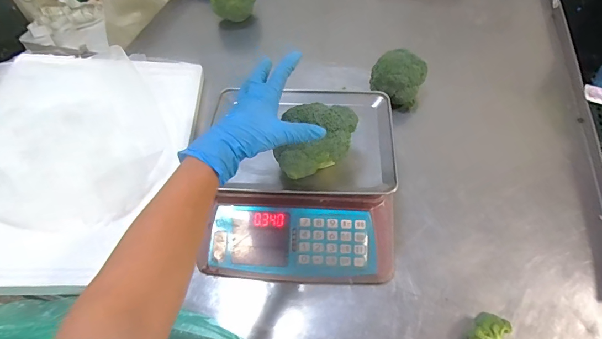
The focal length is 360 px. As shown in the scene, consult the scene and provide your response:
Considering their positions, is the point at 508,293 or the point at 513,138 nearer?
the point at 508,293

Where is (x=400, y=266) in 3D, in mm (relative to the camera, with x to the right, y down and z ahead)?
(164, 161, 597)

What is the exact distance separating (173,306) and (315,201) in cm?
31.8

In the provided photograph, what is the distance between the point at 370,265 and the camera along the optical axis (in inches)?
22.50

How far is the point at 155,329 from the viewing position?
0.28 meters

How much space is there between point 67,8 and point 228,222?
6.903 ft

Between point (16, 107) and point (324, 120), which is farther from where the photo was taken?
point (16, 107)

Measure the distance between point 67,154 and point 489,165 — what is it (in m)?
0.78

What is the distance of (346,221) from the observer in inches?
22.67

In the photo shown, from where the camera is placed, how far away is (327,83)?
891 mm

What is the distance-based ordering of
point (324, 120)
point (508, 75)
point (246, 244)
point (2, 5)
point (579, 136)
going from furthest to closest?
1. point (2, 5)
2. point (508, 75)
3. point (579, 136)
4. point (246, 244)
5. point (324, 120)

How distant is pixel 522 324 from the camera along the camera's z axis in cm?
53.0

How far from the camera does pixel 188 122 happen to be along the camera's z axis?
30.27 inches

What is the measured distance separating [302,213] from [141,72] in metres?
0.52

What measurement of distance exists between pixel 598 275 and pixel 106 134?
2.849ft

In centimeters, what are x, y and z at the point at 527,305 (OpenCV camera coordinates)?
(34.3, 20.7, 54.9)

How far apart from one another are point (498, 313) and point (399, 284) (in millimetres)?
147

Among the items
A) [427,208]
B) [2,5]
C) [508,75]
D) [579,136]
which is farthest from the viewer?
[2,5]

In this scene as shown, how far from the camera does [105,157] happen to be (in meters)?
0.65

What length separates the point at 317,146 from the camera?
0.51 m

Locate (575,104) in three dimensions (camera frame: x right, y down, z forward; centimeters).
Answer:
(59.3, -14.0, 78.2)

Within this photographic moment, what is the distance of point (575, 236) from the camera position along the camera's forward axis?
1.999 feet

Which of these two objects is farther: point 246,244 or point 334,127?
point 246,244
